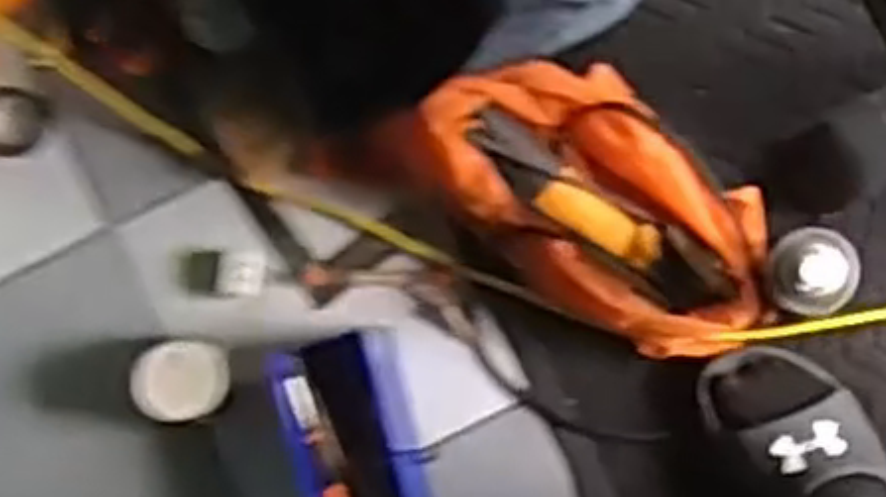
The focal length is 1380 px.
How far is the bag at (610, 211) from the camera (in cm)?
116.3
